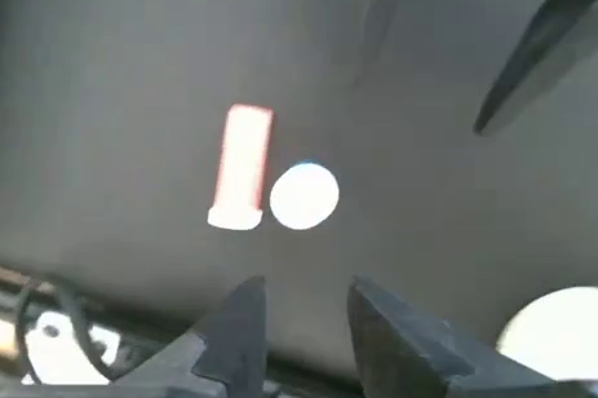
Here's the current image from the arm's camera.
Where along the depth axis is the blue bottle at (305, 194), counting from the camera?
18.6 cm.
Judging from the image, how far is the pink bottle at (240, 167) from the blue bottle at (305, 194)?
5.2 cm.
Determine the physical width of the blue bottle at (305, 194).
3.3 cm.
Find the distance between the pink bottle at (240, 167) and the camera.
22.4 cm.
